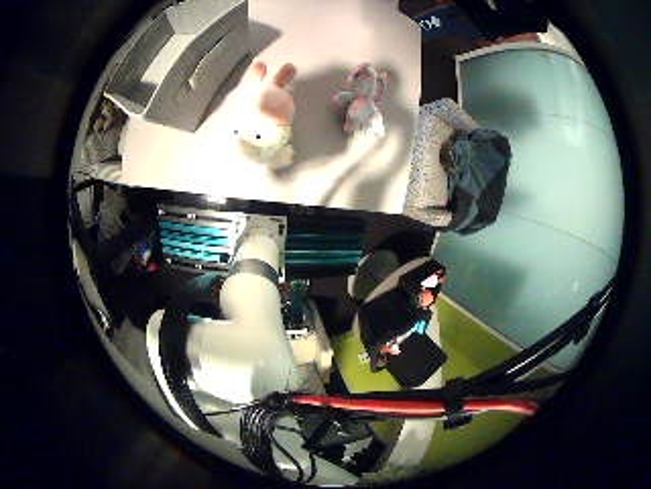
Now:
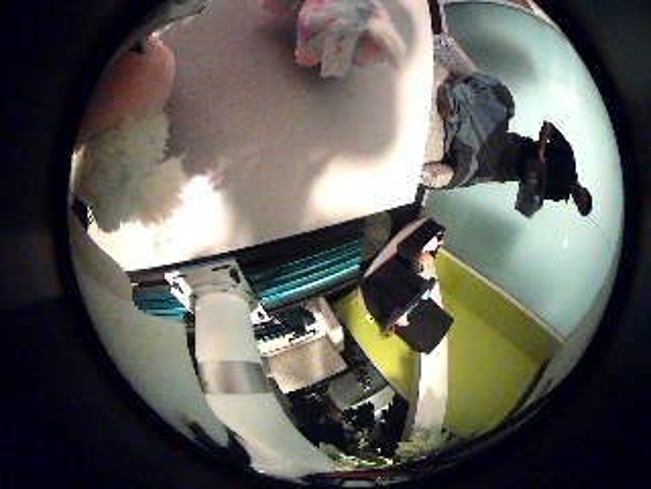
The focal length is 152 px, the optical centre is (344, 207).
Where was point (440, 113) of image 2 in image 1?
[442, 164]
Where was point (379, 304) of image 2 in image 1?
[373, 327]
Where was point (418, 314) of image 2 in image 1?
[411, 345]
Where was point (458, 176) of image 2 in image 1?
[459, 219]
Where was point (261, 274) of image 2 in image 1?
[295, 236]
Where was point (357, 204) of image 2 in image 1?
[362, 201]
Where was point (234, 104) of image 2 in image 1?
[318, 140]
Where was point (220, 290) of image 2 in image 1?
[267, 235]
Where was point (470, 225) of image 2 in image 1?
[476, 273]
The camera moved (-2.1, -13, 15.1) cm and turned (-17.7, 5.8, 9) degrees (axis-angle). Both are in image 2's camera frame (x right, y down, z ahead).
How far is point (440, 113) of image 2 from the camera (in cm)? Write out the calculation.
Match in image 1: (442, 164)
Lens distortion: too large to triangulate
Estimated depth: about 67.8 cm
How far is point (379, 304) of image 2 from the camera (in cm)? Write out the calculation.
Match in image 1: (373, 327)
Lens distortion: too large to triangulate
Estimated depth: about 71.2 cm
